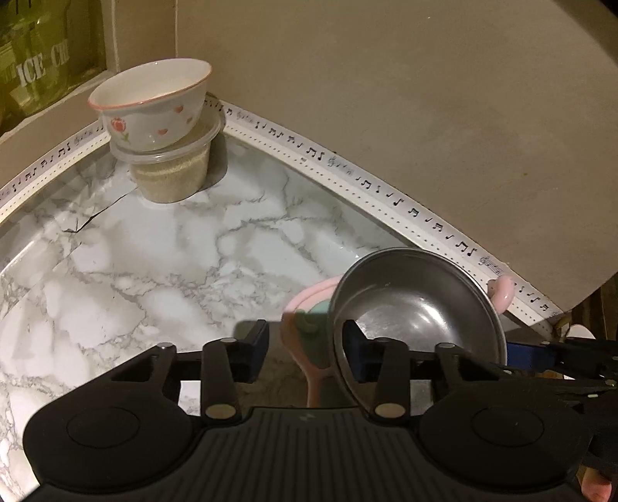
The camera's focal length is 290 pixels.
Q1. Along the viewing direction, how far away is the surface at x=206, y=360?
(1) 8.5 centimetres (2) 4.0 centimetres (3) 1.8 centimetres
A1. 1

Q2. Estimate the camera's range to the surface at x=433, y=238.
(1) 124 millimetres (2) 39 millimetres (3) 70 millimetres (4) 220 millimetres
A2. 4

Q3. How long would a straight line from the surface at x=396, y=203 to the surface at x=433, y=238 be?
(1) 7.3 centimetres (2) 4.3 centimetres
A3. 2

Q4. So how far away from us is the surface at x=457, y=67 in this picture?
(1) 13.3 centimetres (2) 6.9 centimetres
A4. 1

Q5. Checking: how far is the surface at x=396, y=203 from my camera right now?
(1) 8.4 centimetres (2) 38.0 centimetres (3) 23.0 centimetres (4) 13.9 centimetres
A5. 3

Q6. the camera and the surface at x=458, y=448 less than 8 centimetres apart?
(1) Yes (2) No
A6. 1

